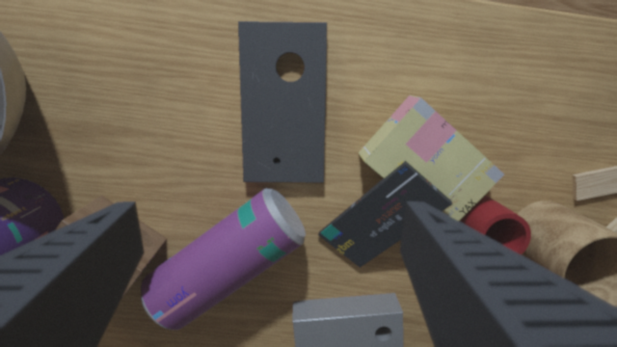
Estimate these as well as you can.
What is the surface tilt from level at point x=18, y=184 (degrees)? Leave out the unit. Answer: 90
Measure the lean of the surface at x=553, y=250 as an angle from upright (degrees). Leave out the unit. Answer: 0
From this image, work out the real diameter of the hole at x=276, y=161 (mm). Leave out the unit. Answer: 6
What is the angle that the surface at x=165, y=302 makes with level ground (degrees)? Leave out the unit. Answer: 14
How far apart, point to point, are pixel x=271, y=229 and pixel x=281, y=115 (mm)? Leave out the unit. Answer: 89
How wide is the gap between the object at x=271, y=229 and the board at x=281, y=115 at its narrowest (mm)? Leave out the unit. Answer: 6
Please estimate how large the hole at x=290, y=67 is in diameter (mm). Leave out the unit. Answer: 22
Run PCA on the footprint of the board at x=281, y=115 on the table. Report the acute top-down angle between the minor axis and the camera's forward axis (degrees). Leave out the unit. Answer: 89
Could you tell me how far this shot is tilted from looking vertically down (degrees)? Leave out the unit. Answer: 15
